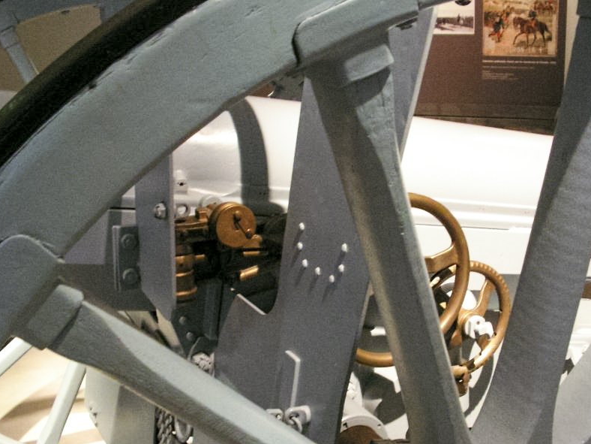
is the brass handwheel near (436, 267) further away than 0.7 m from cam
(Y/N)
Y
Quick sanity check: the wooden wheel spoke near (402, 284) more than 3 m out from the camera? (Y/N)
N
What is the direct line distance between the wooden wheel spoke near (402, 284) and the spot at (373, 161)?
0.14 m
I'd like to know how much farther the spot at (115, 250) is than the spot at (372, 205) from where the camera is.
0.48 m
What is the depth value of the spot at (373, 161)?
1.17 m
What depth does the camera see the spot at (498, 158) at?
1.97 m
Measure the spot at (498, 158) to the brass handwheel near (436, 267), straight line.
0.38 m
